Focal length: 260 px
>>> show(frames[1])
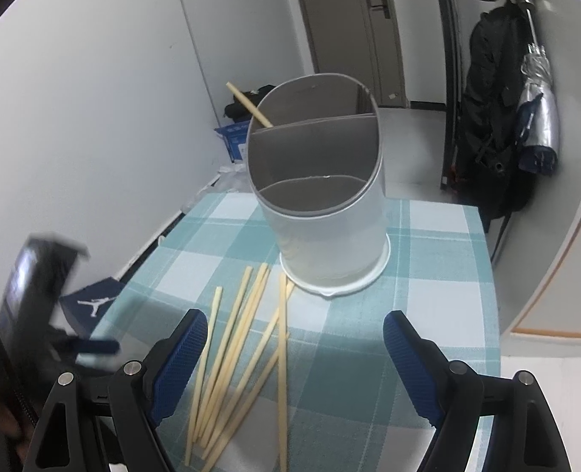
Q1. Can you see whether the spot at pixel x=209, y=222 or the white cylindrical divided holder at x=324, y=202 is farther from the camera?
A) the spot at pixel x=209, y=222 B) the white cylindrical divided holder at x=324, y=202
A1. A

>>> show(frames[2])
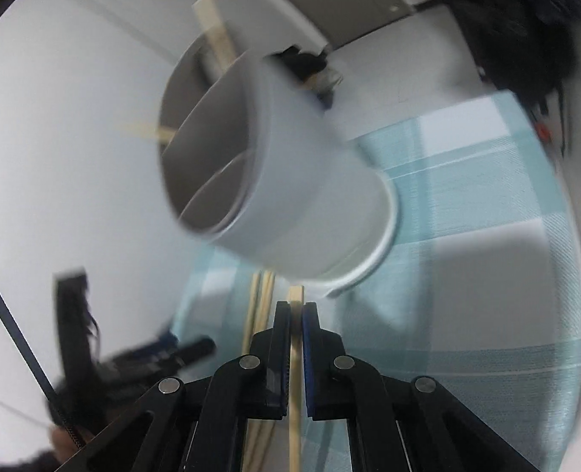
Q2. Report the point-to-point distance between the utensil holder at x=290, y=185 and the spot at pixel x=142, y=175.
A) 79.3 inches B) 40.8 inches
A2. B

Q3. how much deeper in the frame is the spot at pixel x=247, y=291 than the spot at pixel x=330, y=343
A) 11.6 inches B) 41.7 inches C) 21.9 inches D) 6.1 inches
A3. D

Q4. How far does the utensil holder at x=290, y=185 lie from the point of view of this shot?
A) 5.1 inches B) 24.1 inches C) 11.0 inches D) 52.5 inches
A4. A

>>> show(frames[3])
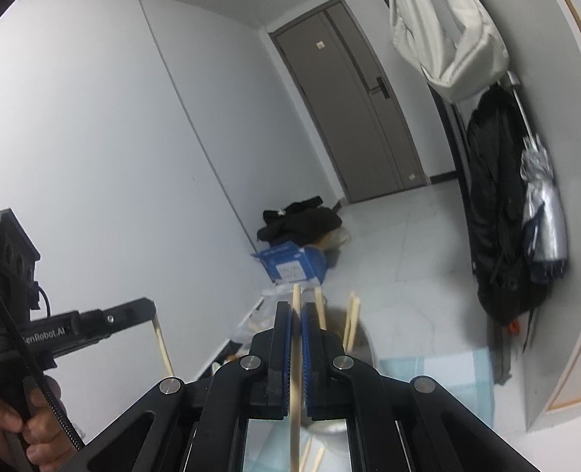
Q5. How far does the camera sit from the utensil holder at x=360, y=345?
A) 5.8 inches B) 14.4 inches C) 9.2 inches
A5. C

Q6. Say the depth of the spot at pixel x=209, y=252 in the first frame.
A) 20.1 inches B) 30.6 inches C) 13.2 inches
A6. C

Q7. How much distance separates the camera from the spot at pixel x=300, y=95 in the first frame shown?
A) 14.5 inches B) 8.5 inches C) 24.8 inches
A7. B

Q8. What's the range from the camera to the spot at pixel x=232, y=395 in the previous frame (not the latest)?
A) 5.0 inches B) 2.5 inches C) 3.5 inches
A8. B

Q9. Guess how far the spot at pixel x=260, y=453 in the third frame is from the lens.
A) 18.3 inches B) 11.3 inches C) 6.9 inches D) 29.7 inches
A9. B

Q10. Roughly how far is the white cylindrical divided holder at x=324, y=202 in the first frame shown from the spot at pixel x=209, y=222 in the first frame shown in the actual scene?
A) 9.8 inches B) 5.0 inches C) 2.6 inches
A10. A

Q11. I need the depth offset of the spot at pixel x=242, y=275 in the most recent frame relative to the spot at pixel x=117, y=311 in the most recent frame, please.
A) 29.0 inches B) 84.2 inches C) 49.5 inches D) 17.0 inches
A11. C

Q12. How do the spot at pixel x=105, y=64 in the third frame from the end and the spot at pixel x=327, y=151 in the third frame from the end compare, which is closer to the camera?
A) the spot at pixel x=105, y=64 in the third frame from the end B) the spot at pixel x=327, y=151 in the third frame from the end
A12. B

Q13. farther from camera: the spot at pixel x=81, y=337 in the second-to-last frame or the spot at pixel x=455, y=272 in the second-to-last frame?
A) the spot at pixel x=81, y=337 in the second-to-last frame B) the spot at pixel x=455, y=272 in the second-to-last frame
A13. A

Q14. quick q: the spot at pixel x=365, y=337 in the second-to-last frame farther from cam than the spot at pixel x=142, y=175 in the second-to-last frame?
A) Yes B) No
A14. B

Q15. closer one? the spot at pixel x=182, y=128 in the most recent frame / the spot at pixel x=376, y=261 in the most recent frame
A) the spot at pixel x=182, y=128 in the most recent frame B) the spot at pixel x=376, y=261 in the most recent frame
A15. A

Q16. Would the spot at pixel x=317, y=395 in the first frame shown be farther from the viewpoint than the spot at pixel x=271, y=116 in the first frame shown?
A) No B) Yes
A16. A

